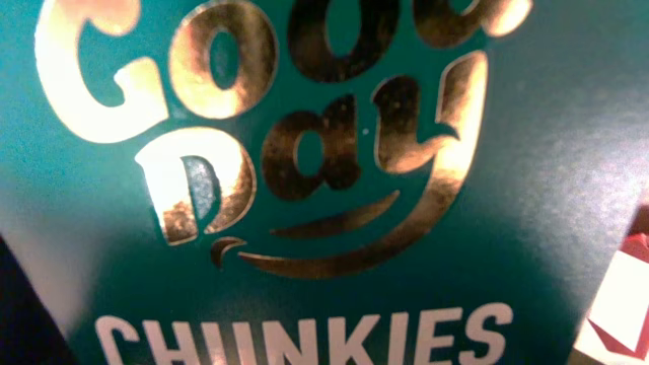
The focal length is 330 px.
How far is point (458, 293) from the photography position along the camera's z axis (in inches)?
1.96

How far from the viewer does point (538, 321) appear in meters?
0.052

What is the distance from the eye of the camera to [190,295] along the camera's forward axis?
0.049m

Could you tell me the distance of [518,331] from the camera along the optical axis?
5.3 cm

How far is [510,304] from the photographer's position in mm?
51

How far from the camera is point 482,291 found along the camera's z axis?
50 millimetres

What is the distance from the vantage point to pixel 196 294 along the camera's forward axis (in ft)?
0.160
